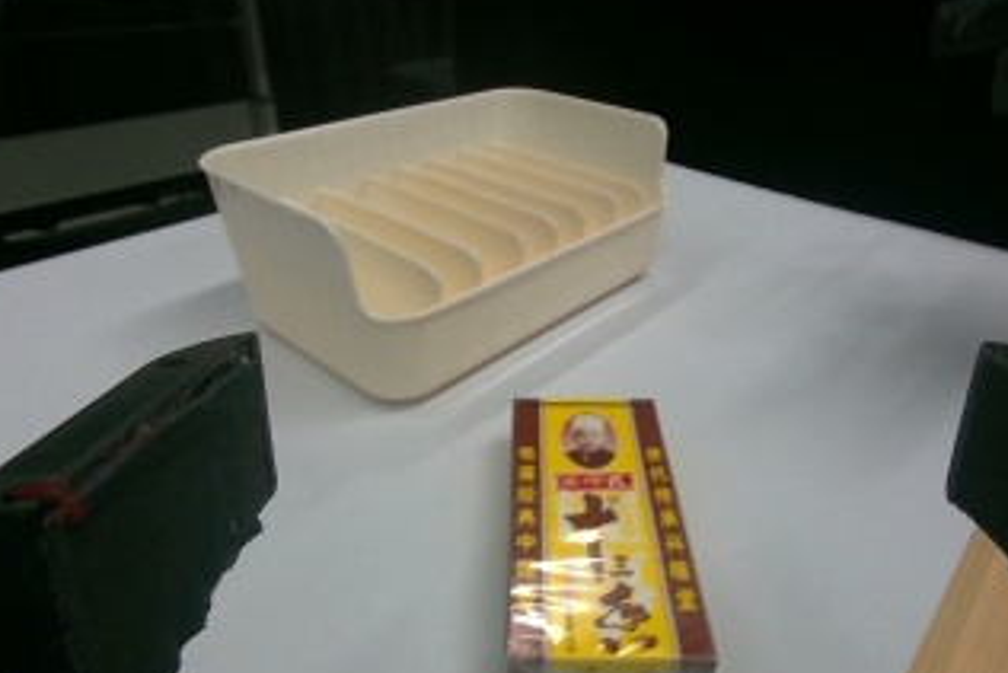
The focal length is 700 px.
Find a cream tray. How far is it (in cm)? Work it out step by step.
Position in the image: (438, 221)
Edge pixels: (246, 286), (665, 200)
Size in the image = sqrt((665 - 246)^2 + (286 - 200)^2) = 428 px
Physical size ≈ 24.2 cm
Depth = focal length * physical size / size in the image = 700 * 24.2 / 428 = 39.6 cm
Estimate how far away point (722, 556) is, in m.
0.25
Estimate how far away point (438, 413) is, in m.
0.32
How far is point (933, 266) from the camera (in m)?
0.47
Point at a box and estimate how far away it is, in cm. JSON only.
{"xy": [607, 623], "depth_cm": 19.8}
